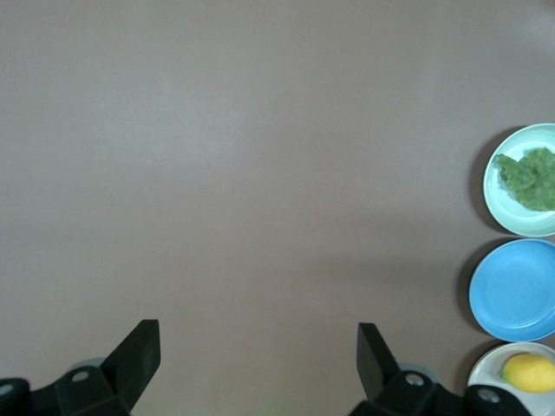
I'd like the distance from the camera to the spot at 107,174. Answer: 62.1 centimeters
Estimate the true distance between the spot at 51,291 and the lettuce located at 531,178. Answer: 92.1 centimeters
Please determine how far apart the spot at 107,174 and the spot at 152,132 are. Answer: 11.7 centimeters
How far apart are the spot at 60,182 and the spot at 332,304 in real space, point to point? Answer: 56.3 centimeters
